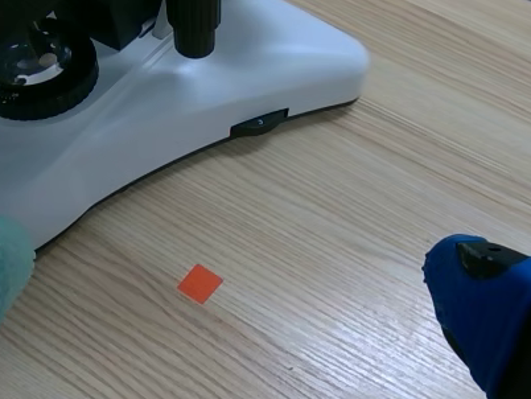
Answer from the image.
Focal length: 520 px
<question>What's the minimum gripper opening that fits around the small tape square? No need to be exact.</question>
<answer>2cm</answer>
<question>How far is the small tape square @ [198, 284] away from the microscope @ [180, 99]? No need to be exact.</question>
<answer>11cm</answer>
